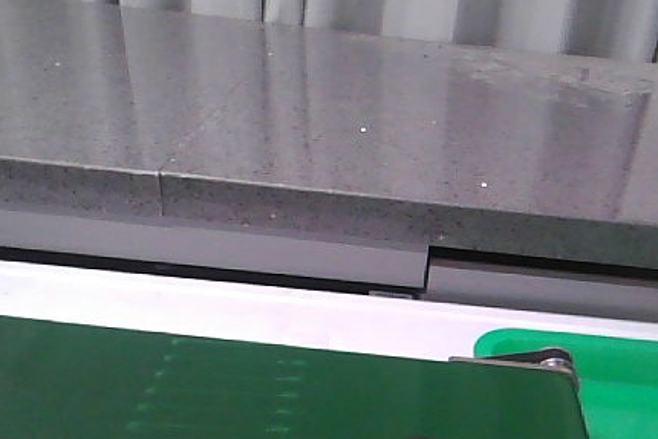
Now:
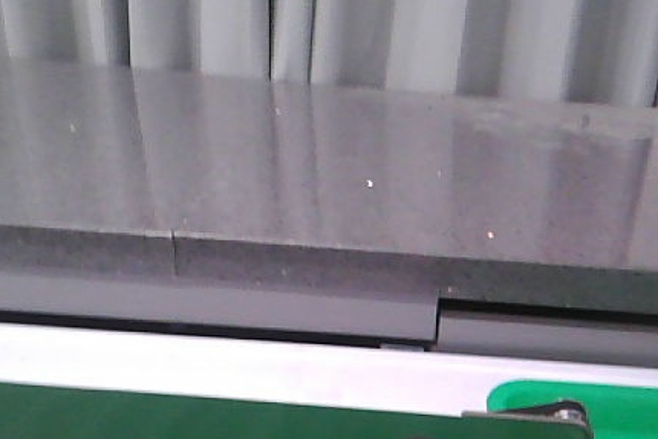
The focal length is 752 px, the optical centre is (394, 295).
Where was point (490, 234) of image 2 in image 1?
[483, 184]
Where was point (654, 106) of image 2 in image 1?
[653, 61]
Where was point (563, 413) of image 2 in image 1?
[550, 361]
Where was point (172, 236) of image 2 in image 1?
[158, 175]
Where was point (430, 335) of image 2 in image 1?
[419, 283]
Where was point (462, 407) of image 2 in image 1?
[450, 353]
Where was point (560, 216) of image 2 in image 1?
[554, 167]
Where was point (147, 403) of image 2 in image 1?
[131, 338]
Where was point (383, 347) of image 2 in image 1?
[371, 294]
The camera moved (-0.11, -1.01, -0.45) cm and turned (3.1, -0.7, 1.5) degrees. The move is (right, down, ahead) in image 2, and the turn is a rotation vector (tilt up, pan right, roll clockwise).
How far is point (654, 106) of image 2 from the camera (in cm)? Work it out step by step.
Same point in image 1: (653, 61)
Lens distortion: small
With the camera's turn undone = (653, 61) rotated by (-3.1, 0.7, -1.5) degrees = (654, 97)
Parallax in y = 97 − 106 = -9 px, too small to triangulate
Estimated depth ≈ 118.2 cm
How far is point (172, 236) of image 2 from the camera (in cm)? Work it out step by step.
Same point in image 1: (158, 175)
Lens distortion: small
With the camera's turn undone = (158, 175) rotated by (-3.1, 0.7, -1.5) degrees = (167, 223)
Parallax in y = 223 − 236 = -13 px
Pixels from centre = 223 − 295 = -72 px
Depth = (focal length × move down − pixels from centre × move ahead) / parallax = (752 × (-1.01) − (-72) × (-0.45)) / (-13) = (-759.52 − 32.4) / (-13) = -791.92 / (-13) = 60.9 cm
